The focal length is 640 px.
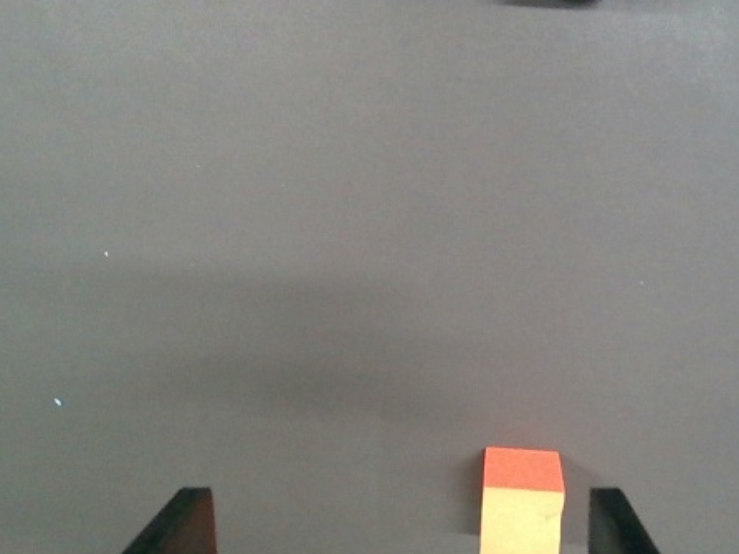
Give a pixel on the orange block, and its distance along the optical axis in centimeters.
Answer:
(521, 505), 45.5 centimeters

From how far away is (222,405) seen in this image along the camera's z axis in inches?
22.00

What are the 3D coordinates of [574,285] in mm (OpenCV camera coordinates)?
(156, 6, 474)

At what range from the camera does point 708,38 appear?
416mm

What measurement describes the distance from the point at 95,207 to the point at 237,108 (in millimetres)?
148

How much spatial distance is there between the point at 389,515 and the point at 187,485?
18.3cm

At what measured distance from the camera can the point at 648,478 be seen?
49.8 centimetres

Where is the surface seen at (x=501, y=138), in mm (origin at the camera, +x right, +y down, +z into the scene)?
(97, -101, 460)

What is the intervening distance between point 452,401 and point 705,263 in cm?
22.1

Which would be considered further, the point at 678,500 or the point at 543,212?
the point at 678,500

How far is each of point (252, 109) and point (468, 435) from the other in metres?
0.308

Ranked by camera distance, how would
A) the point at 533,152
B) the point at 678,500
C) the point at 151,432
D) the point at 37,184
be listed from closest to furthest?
1. the point at 533,152
2. the point at 678,500
3. the point at 37,184
4. the point at 151,432

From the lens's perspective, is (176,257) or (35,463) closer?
(176,257)

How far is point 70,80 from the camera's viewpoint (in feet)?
1.695

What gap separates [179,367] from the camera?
559mm

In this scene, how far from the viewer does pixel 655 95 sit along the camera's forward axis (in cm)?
43.1

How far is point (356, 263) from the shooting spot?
0.504 meters

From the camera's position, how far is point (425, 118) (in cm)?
46.7
